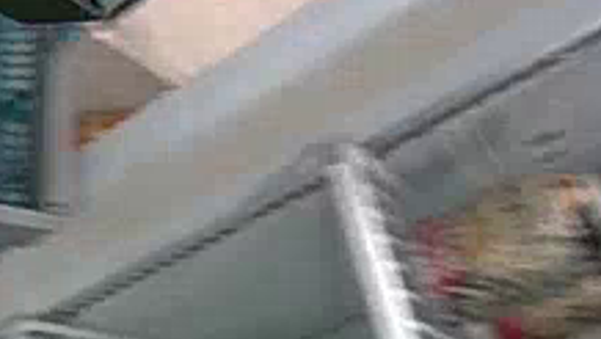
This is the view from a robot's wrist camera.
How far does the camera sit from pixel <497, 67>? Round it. 33 cm
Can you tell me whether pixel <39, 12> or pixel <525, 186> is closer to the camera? pixel <39, 12>
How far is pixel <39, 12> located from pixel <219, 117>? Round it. 17 cm
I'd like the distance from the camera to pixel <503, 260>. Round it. 30 cm
